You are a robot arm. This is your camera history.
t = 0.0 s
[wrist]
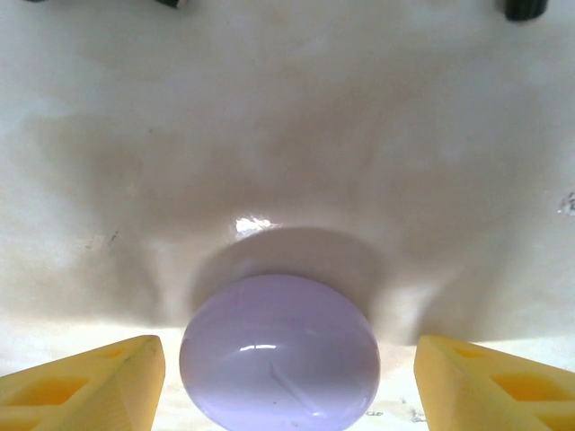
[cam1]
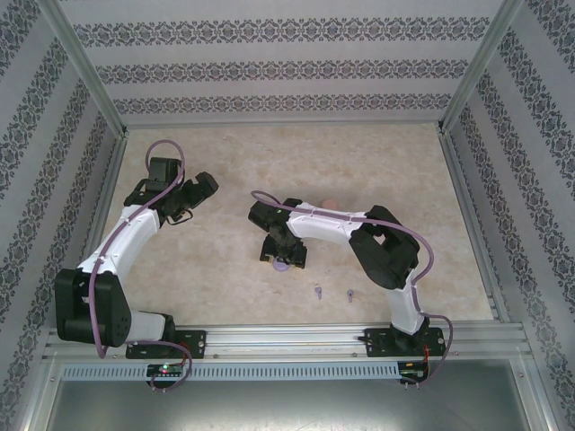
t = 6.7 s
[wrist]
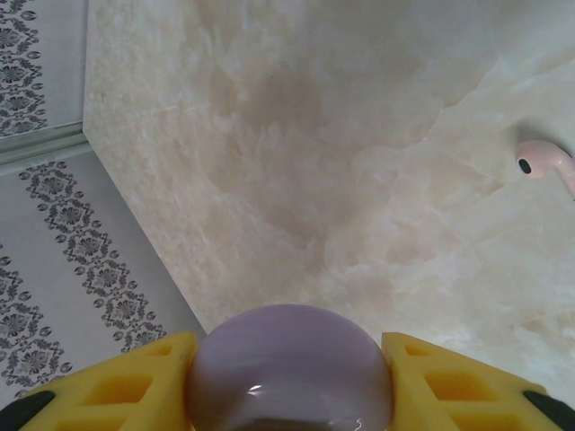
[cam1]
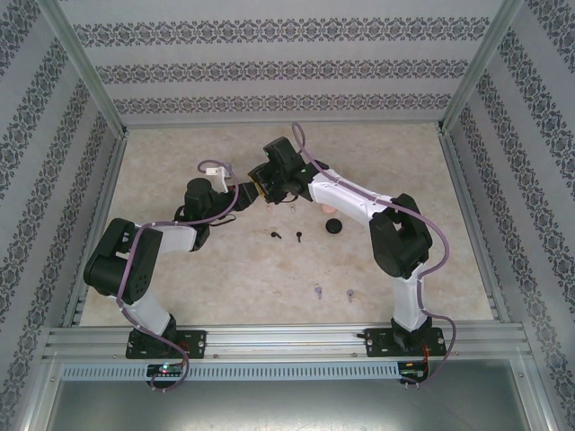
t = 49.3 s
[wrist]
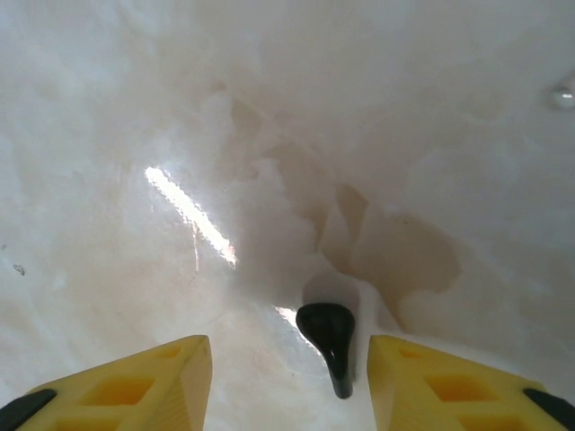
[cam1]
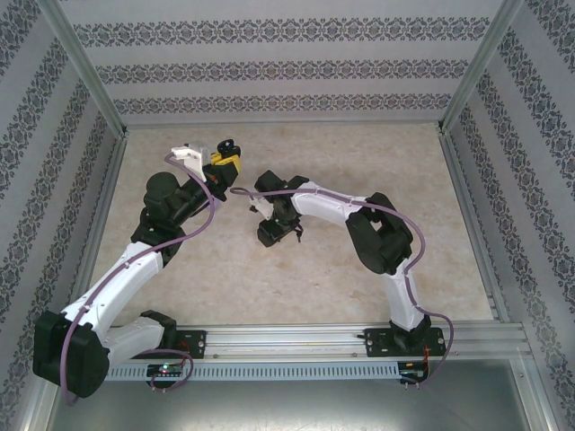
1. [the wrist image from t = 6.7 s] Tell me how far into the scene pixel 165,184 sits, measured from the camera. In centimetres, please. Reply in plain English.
Close to 42.4 centimeters.
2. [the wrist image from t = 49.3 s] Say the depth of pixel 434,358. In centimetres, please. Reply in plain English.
7.5 centimeters or so.
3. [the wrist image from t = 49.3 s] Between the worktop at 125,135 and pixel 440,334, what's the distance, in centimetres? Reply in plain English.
I get 10.7 centimeters.
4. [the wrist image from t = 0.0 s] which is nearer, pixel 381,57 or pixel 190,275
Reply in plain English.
Pixel 381,57 is closest.
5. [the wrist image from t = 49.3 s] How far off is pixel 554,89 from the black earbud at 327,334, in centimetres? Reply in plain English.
About 8.0 centimeters.
